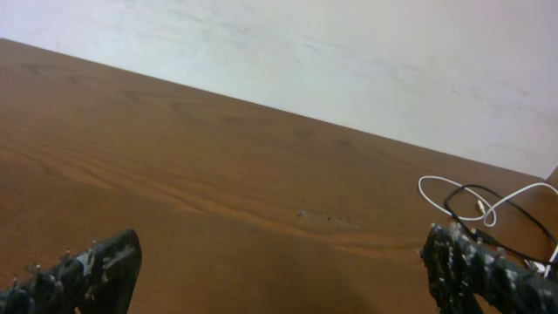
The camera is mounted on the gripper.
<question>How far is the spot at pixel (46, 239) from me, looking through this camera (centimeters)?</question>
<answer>25.8 centimeters</answer>
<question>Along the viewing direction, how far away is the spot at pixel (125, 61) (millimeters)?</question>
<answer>613 millimeters</answer>
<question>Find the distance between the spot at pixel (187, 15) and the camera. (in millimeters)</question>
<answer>549 millimeters</answer>
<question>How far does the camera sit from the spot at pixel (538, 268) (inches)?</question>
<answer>14.4 inches</answer>
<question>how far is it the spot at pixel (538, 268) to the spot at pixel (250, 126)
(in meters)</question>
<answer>0.466 meters</answer>
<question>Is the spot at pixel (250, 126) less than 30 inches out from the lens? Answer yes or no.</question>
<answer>yes</answer>
